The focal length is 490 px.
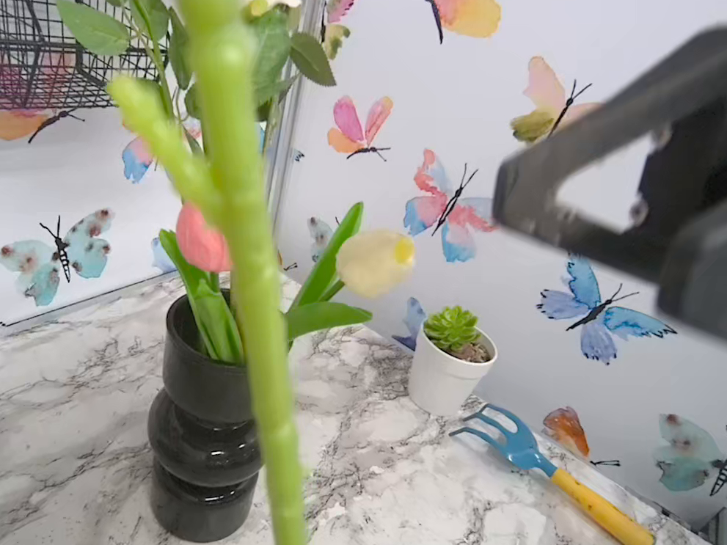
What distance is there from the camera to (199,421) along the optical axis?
0.34 m

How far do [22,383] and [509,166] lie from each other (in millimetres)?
525

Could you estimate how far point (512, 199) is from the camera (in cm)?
10.8

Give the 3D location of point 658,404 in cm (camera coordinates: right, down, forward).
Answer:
(34.7, 15.3, 66.1)

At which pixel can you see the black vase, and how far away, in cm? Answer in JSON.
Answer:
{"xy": [203, 441], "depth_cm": 34.5}

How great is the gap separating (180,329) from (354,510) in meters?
0.25

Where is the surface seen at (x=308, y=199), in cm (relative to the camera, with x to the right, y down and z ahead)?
(-10.0, -11.3, 84.6)

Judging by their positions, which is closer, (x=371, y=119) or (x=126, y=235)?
(x=126, y=235)

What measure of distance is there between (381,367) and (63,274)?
1.420 ft

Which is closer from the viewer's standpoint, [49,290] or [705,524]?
[49,290]

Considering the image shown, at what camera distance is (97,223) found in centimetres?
59.4

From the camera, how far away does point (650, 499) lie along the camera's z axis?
27.18 inches

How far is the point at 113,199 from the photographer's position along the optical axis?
604 mm

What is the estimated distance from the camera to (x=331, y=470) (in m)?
0.50

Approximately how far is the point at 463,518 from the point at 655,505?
0.31 m

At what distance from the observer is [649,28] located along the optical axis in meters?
0.59

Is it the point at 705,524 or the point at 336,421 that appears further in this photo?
the point at 705,524

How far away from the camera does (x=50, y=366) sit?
48.0 cm
